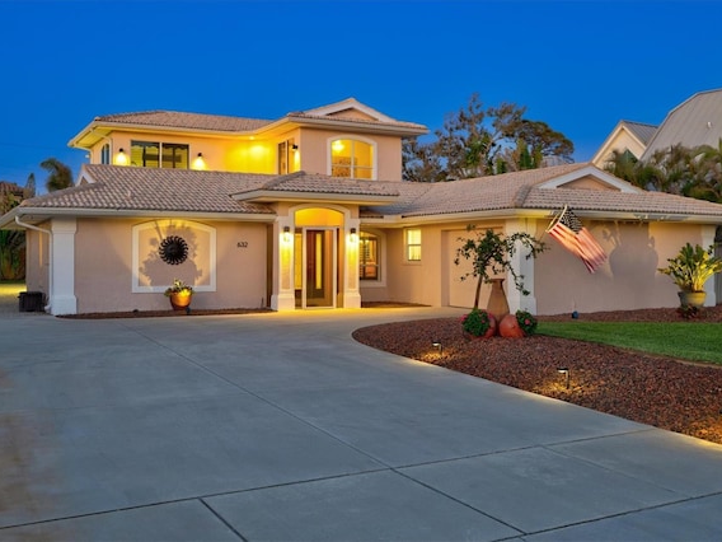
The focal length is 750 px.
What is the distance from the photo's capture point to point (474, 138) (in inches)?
1916

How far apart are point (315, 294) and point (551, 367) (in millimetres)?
12039

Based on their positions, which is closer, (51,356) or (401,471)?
(401,471)

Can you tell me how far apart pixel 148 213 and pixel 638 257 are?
44.6 ft

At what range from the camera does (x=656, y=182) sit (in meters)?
29.4

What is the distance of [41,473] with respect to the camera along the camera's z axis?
19.2ft

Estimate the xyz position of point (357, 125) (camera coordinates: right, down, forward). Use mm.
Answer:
(-111, -5096, 26203)

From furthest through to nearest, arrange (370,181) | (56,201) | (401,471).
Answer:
(370,181), (56,201), (401,471)

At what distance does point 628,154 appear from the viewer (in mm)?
30628

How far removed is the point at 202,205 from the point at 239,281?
2.41 metres

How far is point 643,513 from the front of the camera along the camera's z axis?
5109 mm

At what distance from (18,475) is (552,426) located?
4.96 metres

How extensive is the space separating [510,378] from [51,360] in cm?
683

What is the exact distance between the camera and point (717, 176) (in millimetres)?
28054

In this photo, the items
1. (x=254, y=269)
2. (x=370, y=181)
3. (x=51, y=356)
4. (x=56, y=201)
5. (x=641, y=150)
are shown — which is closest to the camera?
(x=51, y=356)

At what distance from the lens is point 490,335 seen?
42.1ft

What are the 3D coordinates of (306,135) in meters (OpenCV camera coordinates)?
(-1.85, -4.64, 25.62)

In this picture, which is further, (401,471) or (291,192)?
(291,192)

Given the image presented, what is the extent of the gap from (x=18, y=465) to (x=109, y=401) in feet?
8.08

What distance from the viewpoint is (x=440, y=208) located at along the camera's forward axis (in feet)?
71.0

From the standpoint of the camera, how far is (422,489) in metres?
5.56

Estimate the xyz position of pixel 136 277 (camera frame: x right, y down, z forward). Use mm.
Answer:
(-5812, 181, 19381)

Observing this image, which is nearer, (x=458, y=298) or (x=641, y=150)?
(x=458, y=298)
